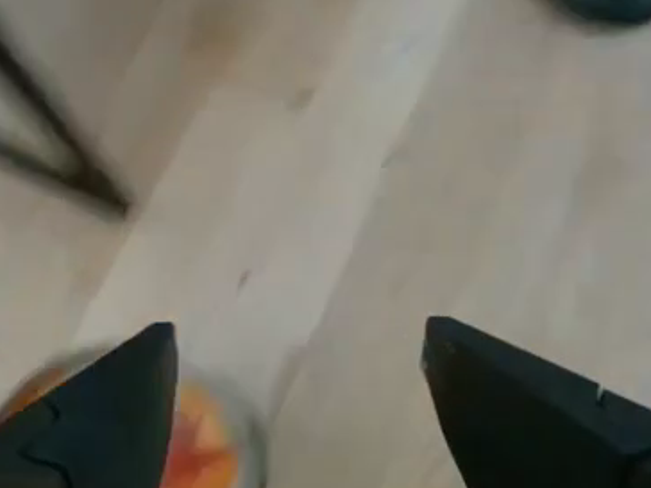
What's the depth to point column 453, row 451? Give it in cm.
Around 10 centimeters.
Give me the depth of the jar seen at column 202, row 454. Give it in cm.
22 centimeters from the camera.
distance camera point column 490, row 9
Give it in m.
Close to 0.30 meters.
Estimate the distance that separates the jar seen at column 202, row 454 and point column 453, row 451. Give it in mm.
Roughly 151 millimeters.
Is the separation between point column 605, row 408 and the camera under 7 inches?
Yes
